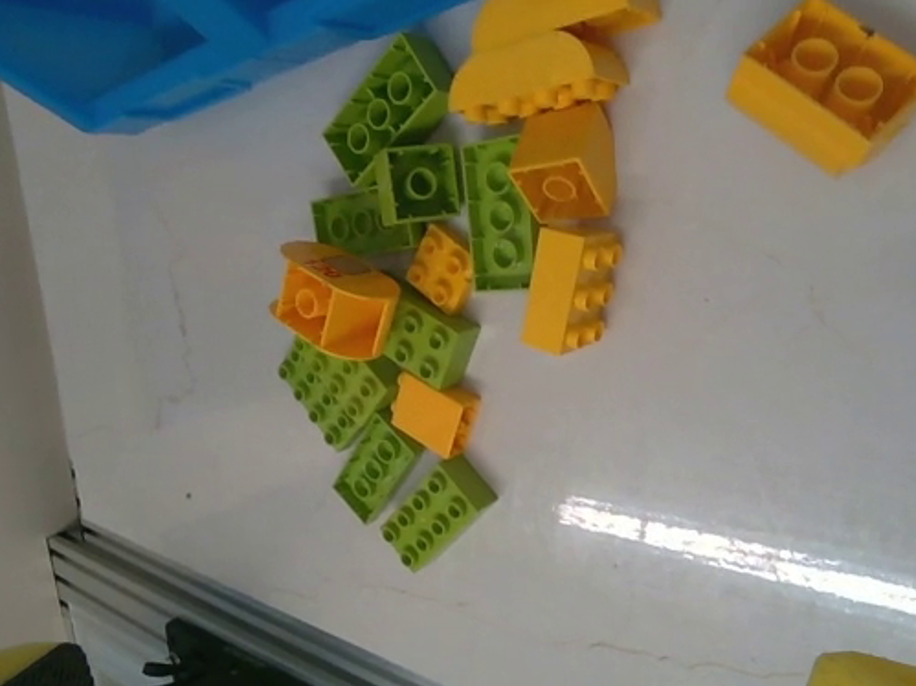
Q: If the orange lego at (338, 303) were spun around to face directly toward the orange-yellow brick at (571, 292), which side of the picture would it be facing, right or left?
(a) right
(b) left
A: (a) right
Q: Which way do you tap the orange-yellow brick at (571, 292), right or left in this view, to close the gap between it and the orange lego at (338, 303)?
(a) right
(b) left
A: (b) left
